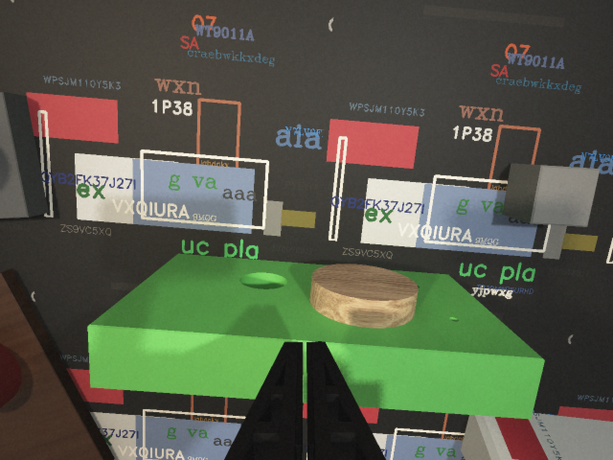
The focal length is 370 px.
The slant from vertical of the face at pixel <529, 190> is 0 deg.
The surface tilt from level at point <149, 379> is 0 deg.
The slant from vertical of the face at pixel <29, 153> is 0 deg.
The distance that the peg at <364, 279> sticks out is 1.2 centimetres.
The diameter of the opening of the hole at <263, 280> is 2.5 centimetres.
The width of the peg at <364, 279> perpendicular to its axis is 4.8 centimetres.
